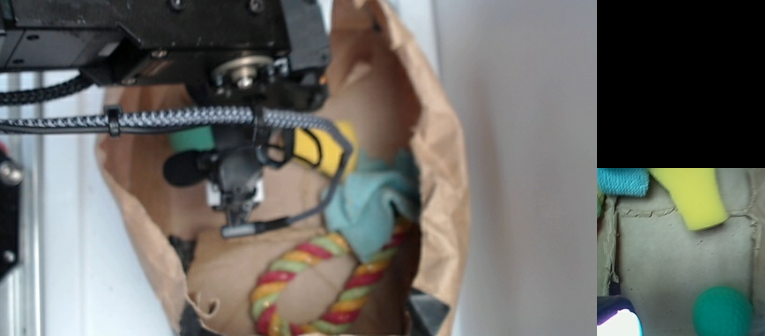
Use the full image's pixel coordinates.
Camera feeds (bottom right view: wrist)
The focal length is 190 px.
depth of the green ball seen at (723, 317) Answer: 4.5 inches
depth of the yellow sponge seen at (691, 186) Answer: 4.6 inches
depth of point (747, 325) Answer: 4.6 inches
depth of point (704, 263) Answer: 5.9 inches
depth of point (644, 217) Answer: 5.9 inches
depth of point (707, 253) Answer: 5.9 inches
